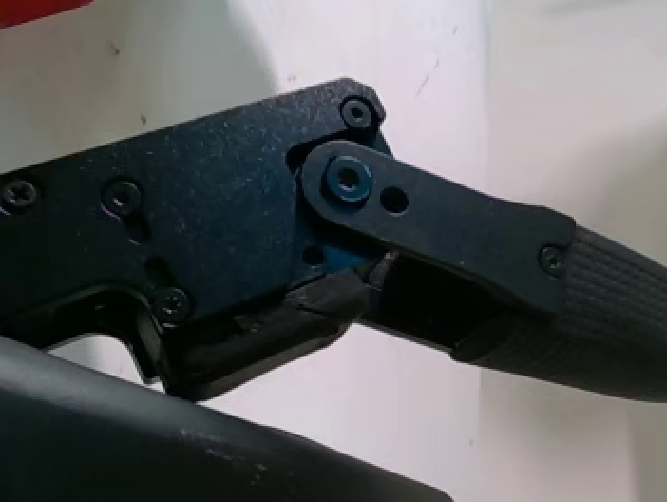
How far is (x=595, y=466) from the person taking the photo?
2.195 ft

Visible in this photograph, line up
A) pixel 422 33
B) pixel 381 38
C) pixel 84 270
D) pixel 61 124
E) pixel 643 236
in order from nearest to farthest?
pixel 84 270 → pixel 61 124 → pixel 381 38 → pixel 422 33 → pixel 643 236

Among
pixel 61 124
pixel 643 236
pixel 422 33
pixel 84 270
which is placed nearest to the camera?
pixel 84 270

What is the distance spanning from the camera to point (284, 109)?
0.311ft

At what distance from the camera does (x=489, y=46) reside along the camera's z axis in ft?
2.626

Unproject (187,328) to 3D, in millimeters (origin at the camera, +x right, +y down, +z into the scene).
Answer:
(-16, 9, 85)

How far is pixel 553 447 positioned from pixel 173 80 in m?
0.543

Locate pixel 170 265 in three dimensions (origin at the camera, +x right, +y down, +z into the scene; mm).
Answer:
(-18, 2, 85)

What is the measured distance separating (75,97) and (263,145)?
17.3cm

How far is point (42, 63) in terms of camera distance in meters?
0.236

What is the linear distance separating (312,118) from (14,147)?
0.503ft

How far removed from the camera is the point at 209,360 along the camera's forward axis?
0.088 meters

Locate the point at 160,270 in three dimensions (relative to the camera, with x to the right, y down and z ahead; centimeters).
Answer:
(-1.9, 0.2, 8.5)

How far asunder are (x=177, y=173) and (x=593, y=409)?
0.681 metres

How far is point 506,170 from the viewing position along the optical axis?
2.730ft

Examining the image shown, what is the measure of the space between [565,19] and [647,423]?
492 mm

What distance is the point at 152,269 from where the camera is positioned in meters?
0.085

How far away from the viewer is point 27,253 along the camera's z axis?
0.264ft

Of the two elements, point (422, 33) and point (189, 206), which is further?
point (422, 33)

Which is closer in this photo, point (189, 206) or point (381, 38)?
point (189, 206)

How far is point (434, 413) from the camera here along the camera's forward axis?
1.623 ft

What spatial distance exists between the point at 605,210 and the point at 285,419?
0.554m
